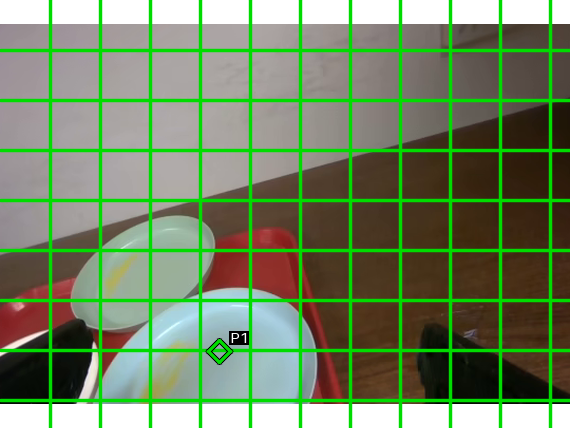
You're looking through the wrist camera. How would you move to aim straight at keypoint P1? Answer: Left 1.2 in / down 6.9 in.
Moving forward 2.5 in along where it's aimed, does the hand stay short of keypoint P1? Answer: Yes.
